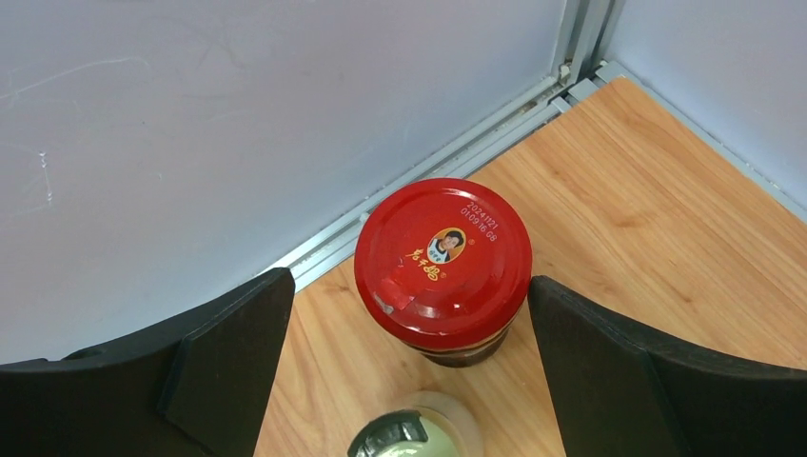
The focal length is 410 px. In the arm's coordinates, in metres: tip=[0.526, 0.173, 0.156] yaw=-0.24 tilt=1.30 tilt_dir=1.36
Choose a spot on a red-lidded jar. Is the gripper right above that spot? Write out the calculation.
Red-lidded jar: pixel (443, 251)
Spot straight below the gripper: (408, 284)
Offset right in the picture: about 0.012 m
Offset up in the picture: about 0.012 m
Picture right, in the arm's axes = (cos(yaw), sin(yaw)) = (cos(-0.24), sin(-0.24)) = (0.971, -0.238)
Picture up, in the arm's axes = (-sin(yaw), cos(yaw)) = (0.238, 0.971)
Move = offset right * picture right + offset up * picture up = 0.012 * (0.971, -0.238) + 0.012 * (0.238, 0.971) = (0.015, 0.009) m
Goal = tip + move = (0.526, 0.173) + (0.015, 0.009) = (0.541, 0.182) m
Length of the move = sqrt(0.015^2 + 0.009^2) = 0.017 m
Lined up (within 0.02 m)? 0.017 < 0.02, so yes
